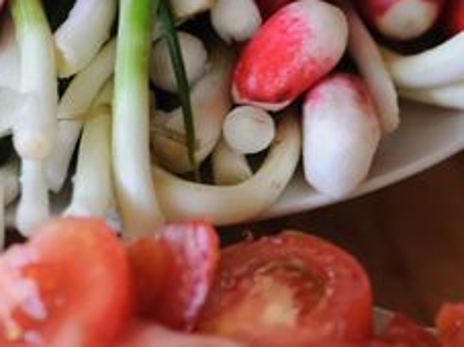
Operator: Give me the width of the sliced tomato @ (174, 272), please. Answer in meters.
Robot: Best guess: 0.026 m.
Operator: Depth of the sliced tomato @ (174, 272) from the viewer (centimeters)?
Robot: The depth is 56.0 cm.
